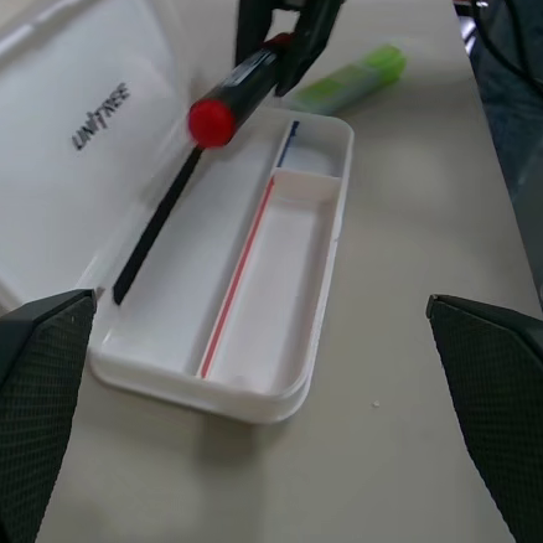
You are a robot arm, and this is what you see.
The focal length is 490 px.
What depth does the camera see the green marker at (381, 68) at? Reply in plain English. Looking through the camera, the green marker at (381, 68) is about 345 millimeters away.
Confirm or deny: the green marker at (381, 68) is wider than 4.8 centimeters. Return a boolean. false
